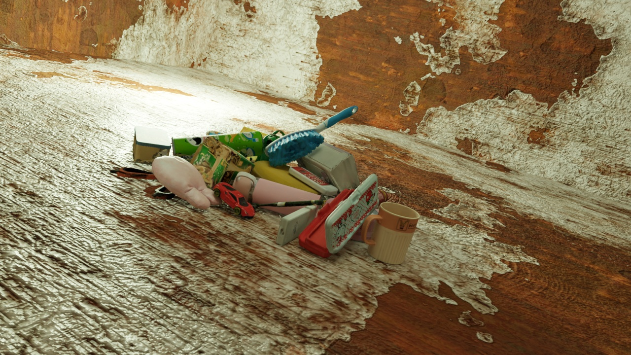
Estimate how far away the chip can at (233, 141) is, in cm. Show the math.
Edges: (171, 144), (263, 144)
Actual size across the line of sight ~ 24.3 cm
Apparent size = 263 - 171 = 92 px
Focal length ~ 450 px
Distance = focal length * actual size / apparent size = 450 * 24.3 / 92 = 118.9 cm
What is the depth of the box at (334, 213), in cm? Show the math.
Edges: (376, 175), (310, 251)
Actual size across the line of sight ~ 20.3 cm
Apparent size = sqrt((376 - 310)**2 + (251 - 175)**2) = 101 px
Distance = focal length * actual size / apparent size = 450 * 20.3 / 101 = 90.4 cm
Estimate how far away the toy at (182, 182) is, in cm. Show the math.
Edges: (157, 157), (216, 205)
Actual size across the line of sight ~ 16.2 cm
Apparent size = sqrt((216 - 157)**2 + (205 - 157)**2) = 76 px
Distance = focal length * actual size / apparent size = 450 * 16.2 / 76 = 95.9 cm
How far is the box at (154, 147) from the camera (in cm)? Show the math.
Edges: (132, 145), (171, 145)
Actual size across the line of sight ~ 10.1 cm
Apparent size = 171 - 132 = 39 px
Distance = focal length * actual size / apparent size = 450 * 10.1 / 39 = 116.5 cm
